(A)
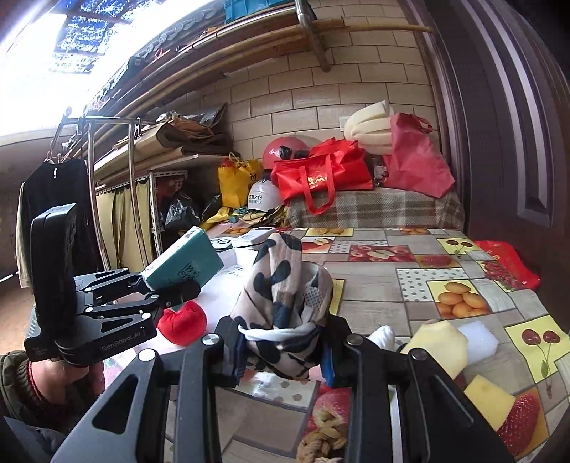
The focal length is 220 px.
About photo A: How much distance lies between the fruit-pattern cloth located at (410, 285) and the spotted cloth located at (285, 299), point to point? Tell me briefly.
Around 34.9 centimetres.
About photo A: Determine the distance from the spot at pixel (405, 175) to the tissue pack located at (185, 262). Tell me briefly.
Looks like 79.1 centimetres.
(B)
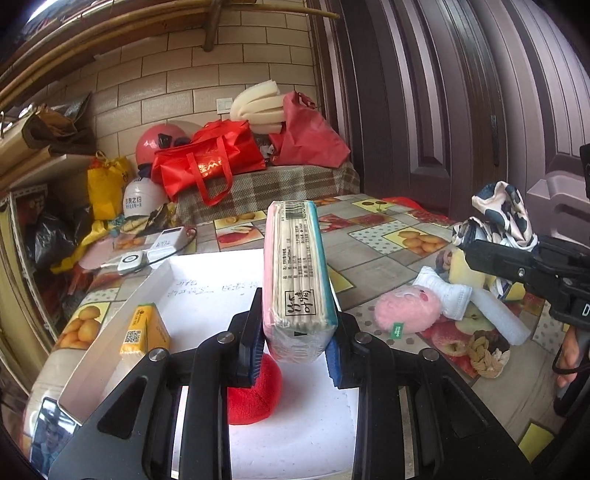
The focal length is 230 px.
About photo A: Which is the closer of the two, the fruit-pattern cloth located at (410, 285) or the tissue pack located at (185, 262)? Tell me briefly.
The tissue pack is in front.
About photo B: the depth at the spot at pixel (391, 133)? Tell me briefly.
Its depth is about 91.0 centimetres.
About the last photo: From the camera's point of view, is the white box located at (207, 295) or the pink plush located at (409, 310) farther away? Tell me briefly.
That would be the white box.
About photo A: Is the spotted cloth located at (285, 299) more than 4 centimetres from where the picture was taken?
yes
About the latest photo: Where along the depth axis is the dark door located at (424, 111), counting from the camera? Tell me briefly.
I'd say 69.5 centimetres.
